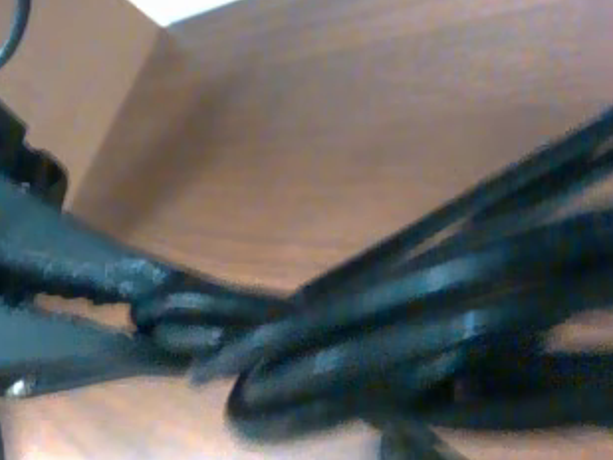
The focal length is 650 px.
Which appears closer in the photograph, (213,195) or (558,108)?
(558,108)

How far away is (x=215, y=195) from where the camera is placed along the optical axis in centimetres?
75.6

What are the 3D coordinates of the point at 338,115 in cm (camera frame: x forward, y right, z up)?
(67.3, 3.0, 11.7)

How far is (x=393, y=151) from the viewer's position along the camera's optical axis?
0.598 m

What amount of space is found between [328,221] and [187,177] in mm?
276

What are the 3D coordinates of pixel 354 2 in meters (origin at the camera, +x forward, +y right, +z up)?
(0.753, 0.052, 0.262)

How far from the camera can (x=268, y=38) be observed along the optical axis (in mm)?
847

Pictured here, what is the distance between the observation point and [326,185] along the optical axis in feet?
2.078

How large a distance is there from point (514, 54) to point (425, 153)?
107mm

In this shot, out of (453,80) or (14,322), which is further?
(453,80)

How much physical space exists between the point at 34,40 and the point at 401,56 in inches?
24.39

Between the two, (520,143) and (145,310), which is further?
(520,143)

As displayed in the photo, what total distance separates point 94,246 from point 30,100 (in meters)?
0.938

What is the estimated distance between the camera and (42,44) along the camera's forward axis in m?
0.971

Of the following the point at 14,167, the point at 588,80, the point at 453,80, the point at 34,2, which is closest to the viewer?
the point at 14,167

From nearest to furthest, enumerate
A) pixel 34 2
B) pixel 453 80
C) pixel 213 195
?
pixel 453 80
pixel 213 195
pixel 34 2

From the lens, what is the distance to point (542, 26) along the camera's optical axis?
1.830 ft

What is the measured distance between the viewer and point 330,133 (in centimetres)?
66.9

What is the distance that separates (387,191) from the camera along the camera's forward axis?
58.0 cm

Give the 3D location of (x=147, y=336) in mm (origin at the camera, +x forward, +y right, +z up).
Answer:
(136, -34, -23)

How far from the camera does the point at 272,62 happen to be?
2.665 feet

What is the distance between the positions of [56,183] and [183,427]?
1.495 ft

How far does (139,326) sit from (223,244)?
562mm
